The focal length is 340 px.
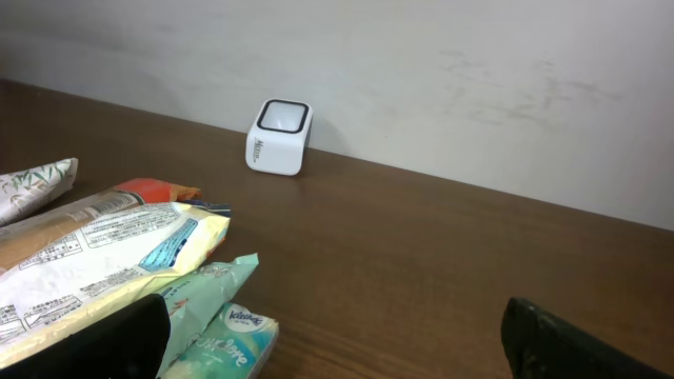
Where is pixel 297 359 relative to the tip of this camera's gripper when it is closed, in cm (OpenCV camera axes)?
(-2.9, 10.2, 17.8)

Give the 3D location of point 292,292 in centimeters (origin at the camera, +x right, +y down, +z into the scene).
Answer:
(-4.1, 10.2, 33.4)

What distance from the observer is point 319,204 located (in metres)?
0.49

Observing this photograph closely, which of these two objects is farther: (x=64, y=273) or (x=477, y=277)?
(x=477, y=277)

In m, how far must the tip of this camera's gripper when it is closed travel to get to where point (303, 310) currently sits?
0.24

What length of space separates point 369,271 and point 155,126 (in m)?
0.53

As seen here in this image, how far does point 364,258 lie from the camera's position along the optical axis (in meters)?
0.39

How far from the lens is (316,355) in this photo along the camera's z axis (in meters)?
0.28

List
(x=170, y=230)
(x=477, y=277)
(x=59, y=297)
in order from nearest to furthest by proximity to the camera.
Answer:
(x=59, y=297) < (x=170, y=230) < (x=477, y=277)

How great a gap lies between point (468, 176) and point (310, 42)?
14.24 inches

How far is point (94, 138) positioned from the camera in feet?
1.94

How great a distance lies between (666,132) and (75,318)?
73.7 cm

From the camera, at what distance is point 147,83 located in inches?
28.04

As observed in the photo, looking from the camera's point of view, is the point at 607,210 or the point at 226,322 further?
the point at 607,210

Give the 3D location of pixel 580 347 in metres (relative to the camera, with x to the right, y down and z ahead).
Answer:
(0.048, 0.031, 0.066)

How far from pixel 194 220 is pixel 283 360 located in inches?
6.03

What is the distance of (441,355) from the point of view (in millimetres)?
292

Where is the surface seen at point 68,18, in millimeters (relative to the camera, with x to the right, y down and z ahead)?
(-546, -350, 697)

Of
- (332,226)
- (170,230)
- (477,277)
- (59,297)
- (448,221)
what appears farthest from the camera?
(448,221)

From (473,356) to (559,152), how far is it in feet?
1.33

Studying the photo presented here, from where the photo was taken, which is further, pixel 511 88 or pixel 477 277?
pixel 511 88

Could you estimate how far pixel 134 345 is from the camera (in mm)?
80

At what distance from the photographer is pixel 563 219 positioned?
54.0 centimetres

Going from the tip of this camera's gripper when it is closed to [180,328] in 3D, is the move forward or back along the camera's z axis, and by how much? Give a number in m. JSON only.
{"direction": "forward", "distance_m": 0.141}

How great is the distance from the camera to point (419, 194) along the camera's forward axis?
55.5cm

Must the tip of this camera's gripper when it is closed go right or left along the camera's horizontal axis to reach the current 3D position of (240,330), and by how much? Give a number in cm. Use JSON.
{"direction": "left", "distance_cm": 7.0}

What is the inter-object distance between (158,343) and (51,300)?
0.23 m
